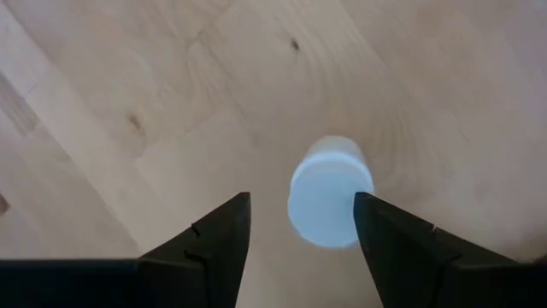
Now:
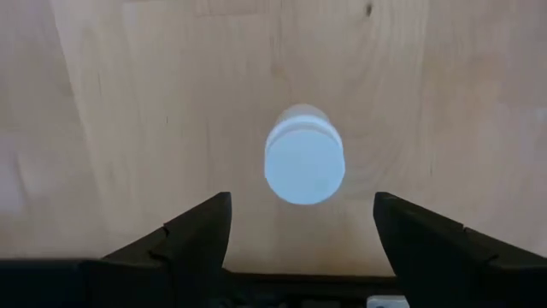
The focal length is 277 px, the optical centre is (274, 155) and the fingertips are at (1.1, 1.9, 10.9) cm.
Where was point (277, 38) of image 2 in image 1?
[242, 117]
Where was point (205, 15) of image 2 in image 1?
[185, 134]
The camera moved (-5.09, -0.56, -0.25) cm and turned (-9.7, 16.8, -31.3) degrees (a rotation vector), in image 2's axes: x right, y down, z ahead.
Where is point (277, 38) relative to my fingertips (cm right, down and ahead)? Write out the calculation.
In image 1: (242, 117)
Lens distortion: small
Corrected for the turn = (242, 117) rotated by (9.7, -16.8, 31.3) degrees = (197, 29)
Shift in x = 197 - 277 = -80 px
Pixels from centre = 197 - 274 = -77 px
Depth = (focal length · move right - pixels from centre · move ahead) / shift = (277 · (-5.09) - (-77) · (-0.25)) / (-80) = (-1409.93 - 19.25) / (-80) = -1429.18 / (-80) = 17.9 cm
Right of the camera = (x - centre x) · depth / focal length = (277 - 274) · 17.9 / 277 = 0.2 cm
Down from the camera = (y - centre y) · depth / focal length = (38 - 155) · 17.9 / 277 = -7.6 cm
From the fingertips = (right, down, depth) - fingertips = (0.2, -7.6, 17.9) - (1.1, 1.9, 10.9) = (-0.9, -9.5, 7.0) cm
Would the fingertips close on that exact spot? no
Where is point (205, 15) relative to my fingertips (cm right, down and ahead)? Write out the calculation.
In image 1: (185, 134)
Lens distortion: small
Corrected for the turn = (185, 134) rotated by (9.7, -16.8, 31.3) degrees = (125, 4)
Shift in x = 125 - 205 = -80 px
Pixels from centre = 125 - 274 = -149 px
Depth = (focal length · move right - pixels from centre · move ahead) / shift = (277 · (-5.09) - (-149) · (-0.25)) / (-80) = (-1409.93 - 37.25) / (-80) = -1447.18 / (-80) = 18.1 cm
Right of the camera = (x - centre x) · depth / focal length = (205 - 274) · 18.1 / 277 = -4.5 cm
Down from the camera = (y - centre y) · depth / focal length = (15 - 155) · 18.1 / 277 = -9.1 cm
From the fingertips = (right, down, depth) - fingertips = (-4.5, -9.1, 18.1) - (1.1, 1.9, 10.9) = (-5.6, -11.0, 7.2) cm
Would the fingertips close on that exact spot? no
